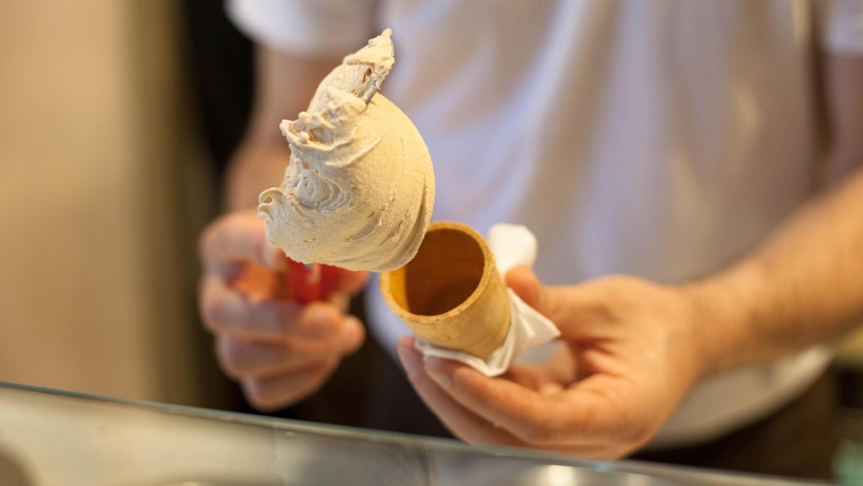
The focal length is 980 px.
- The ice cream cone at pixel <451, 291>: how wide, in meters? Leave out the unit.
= 0.050
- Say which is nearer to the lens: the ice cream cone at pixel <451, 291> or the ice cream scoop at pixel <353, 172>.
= ice cream scoop
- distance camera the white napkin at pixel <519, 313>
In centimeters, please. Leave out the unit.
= 46.3
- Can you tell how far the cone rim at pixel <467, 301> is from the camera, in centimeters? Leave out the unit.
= 43.2
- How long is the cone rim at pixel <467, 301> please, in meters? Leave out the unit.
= 0.051
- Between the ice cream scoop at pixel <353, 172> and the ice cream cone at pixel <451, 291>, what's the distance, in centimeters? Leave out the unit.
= 9.4
